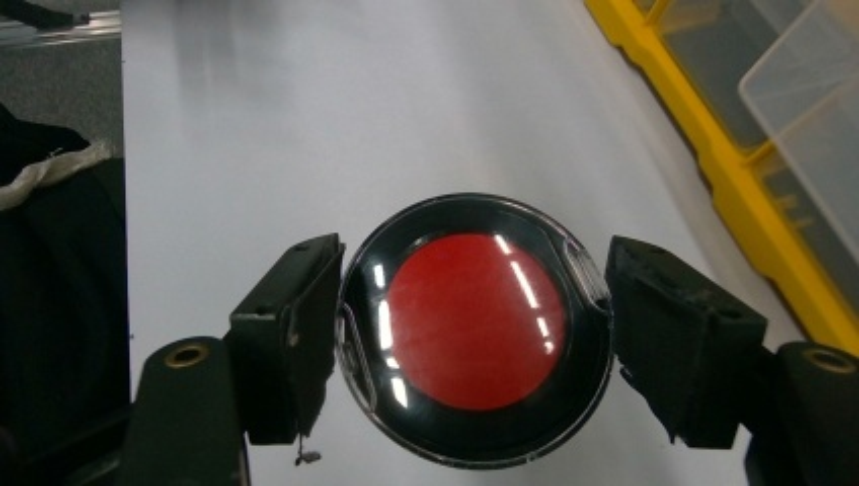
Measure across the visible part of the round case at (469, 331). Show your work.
Real size ≈ 5.0 cm
Edge pixels: (337, 331), (610, 331)
Size in the image = 610 − 337 = 273 px
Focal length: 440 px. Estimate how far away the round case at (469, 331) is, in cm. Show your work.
Distance = focal length × real size / size in the image = 440 × 5.0 / 273 = 8.1 cm
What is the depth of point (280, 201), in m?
0.269
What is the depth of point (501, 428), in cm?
7.2
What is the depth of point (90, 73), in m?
1.074
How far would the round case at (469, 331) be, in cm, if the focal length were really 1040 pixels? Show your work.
Distance = focal length × real size / size in the image = 1040 × 5.0 / 273 = 19.0 cm
